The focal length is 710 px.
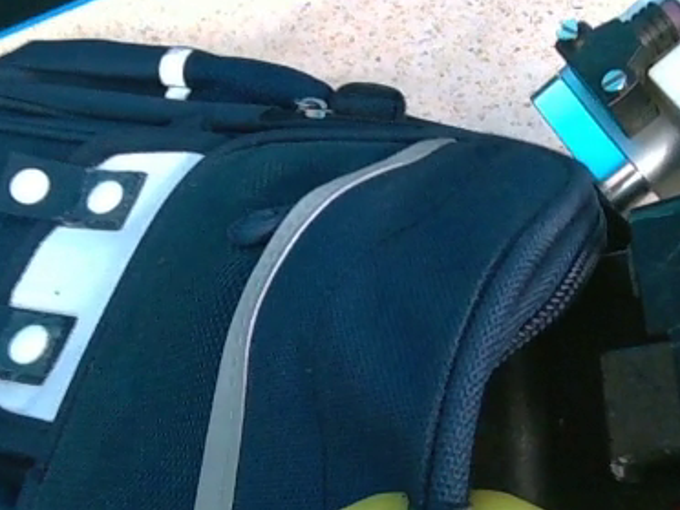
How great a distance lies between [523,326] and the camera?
3.99 inches

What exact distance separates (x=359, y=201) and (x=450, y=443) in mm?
73

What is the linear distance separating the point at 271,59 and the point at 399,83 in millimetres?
76

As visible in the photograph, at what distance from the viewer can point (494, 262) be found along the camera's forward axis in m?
0.101

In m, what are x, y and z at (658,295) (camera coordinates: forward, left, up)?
(0.100, -0.047, -0.006)

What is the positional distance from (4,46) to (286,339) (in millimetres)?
393

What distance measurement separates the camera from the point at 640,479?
0.105 m

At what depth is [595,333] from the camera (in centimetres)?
12.2

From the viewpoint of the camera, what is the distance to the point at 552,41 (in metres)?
0.405

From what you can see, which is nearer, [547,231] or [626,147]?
[547,231]

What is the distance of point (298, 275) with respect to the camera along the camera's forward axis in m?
0.149

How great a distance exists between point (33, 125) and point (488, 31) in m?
0.249

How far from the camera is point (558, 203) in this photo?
0.108 meters

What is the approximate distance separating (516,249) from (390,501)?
0.041 metres

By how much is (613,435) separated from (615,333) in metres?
0.022

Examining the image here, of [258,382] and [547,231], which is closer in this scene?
[547,231]

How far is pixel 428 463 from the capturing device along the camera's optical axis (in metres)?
0.086

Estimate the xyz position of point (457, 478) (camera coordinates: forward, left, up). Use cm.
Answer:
(8.4, -1.4, -2.7)

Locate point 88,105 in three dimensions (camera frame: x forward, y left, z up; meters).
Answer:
(0.314, 0.104, 0.063)

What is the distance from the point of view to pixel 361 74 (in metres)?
0.409
